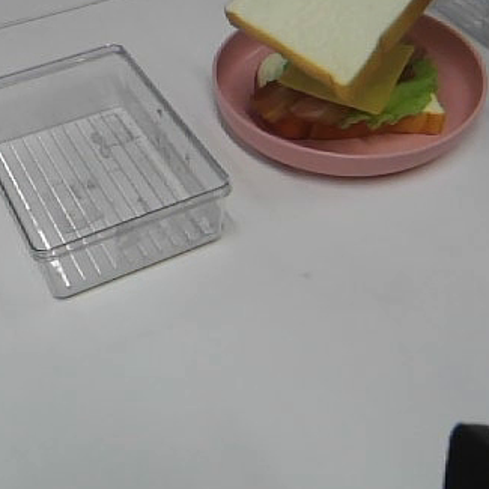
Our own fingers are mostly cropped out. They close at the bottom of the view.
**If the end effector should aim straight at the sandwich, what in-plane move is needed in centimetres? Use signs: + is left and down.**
(-9.9, -2.9)

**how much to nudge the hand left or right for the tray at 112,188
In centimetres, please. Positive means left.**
5.3

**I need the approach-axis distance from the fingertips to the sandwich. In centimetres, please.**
38.2

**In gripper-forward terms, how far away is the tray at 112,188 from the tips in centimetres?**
42.8

